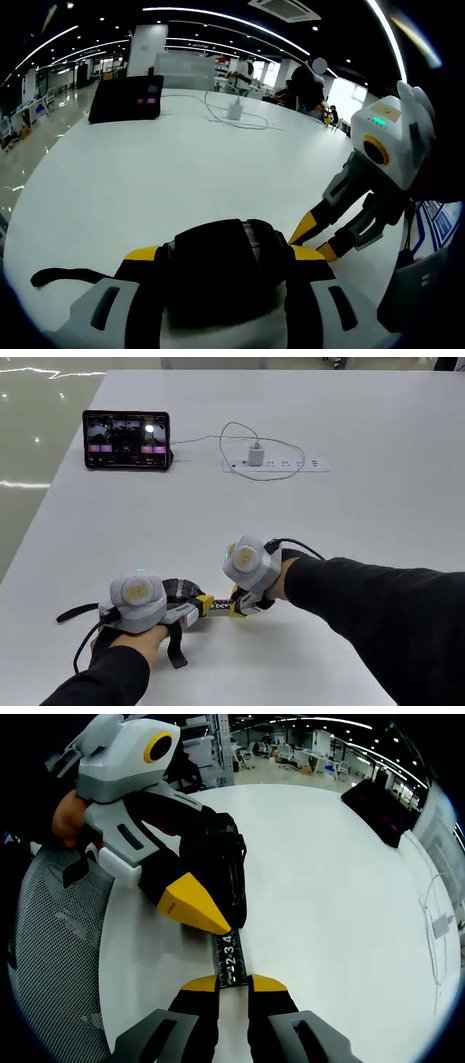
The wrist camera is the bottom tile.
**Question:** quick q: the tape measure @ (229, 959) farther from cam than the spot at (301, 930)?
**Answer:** nope

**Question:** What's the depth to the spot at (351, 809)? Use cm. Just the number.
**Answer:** 28.2

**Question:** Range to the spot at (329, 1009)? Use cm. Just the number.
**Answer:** 10.0

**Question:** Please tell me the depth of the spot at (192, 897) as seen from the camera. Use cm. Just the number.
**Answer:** 9.3

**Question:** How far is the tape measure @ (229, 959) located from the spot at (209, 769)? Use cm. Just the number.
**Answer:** 104.8

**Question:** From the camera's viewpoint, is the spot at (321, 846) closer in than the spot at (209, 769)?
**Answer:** yep

